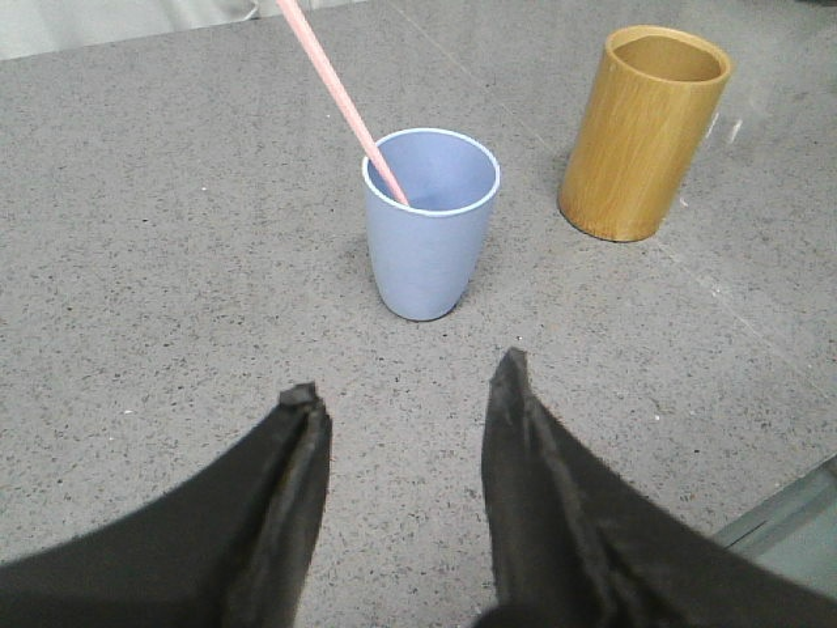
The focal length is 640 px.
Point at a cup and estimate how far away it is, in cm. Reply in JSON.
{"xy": [429, 221], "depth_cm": 33.9}
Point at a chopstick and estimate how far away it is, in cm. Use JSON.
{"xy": [339, 92], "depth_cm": 33.4}
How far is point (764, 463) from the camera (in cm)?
36.8
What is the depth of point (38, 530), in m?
0.32
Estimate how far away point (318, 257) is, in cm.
45.7
